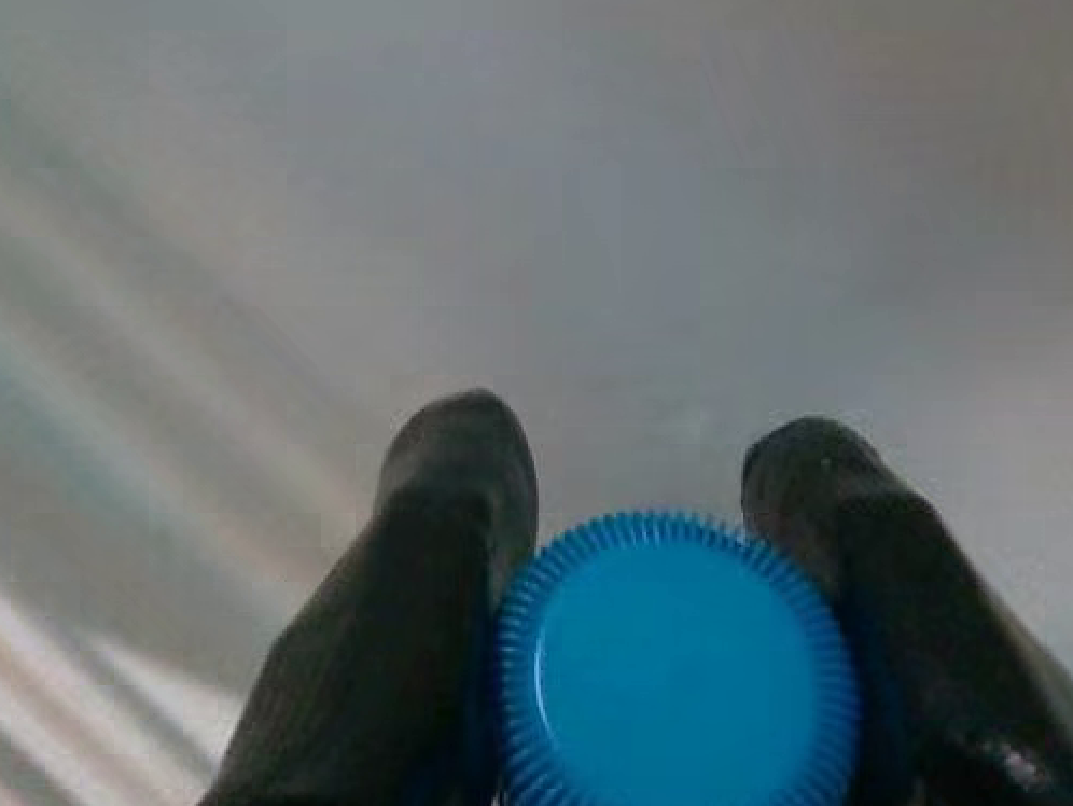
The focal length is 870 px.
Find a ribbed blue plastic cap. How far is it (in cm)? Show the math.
Position in the image: (677, 710)
Edges: (503, 719), (858, 719)
Apparent span = 858 - 503 = 355 px
Real span ≈ 2.7 cm
Depth = focal length · real span / apparent span = 870 · 2.7 / 355 = 6.6 cm
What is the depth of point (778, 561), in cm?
7.0
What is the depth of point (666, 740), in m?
0.064
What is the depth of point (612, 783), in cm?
6.3
